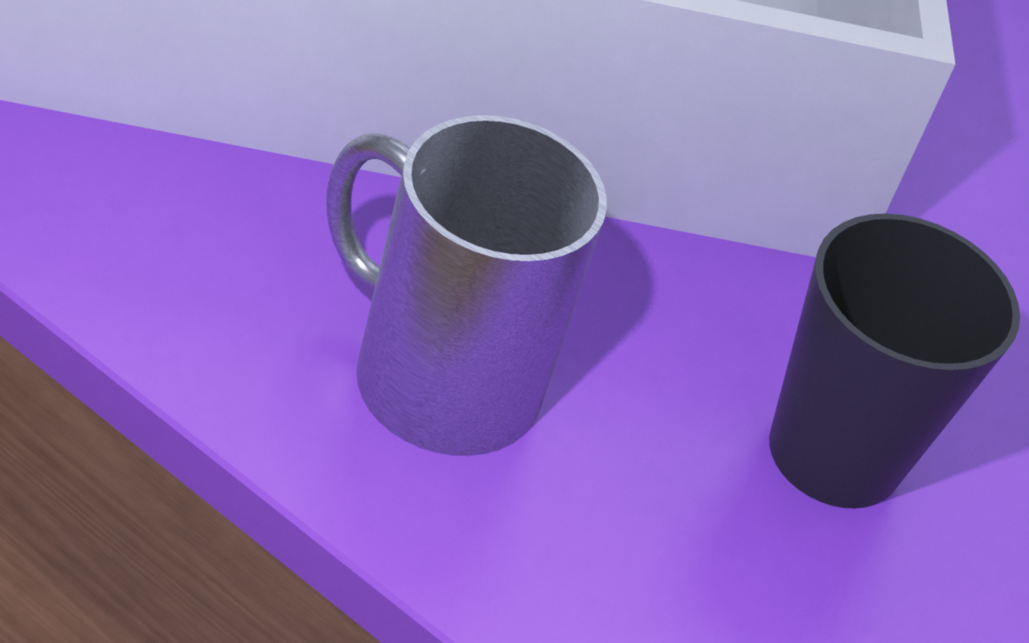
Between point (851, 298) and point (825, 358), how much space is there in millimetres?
59

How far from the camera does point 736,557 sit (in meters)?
0.824

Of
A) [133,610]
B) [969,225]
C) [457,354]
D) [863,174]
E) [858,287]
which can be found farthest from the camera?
[133,610]

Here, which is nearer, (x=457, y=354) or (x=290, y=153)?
(x=457, y=354)

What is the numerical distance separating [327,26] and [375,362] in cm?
14.9

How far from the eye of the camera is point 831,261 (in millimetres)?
823

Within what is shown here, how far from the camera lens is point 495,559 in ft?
2.619

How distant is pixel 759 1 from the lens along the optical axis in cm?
106.9

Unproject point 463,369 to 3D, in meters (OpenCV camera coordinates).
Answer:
(-0.019, 0.018, 0.792)

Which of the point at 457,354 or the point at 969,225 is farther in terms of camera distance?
the point at 969,225

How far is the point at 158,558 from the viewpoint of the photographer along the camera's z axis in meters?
1.707

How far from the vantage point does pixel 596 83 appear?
34.89 inches

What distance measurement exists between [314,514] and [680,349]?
18.6 centimetres

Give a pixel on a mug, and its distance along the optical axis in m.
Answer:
(458, 299), 0.767 m

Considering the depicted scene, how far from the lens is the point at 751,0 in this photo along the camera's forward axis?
1.068 metres

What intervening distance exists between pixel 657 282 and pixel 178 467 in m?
0.228

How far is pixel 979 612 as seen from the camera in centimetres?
83.0

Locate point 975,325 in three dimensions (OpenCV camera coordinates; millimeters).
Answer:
(181, 2, 828)
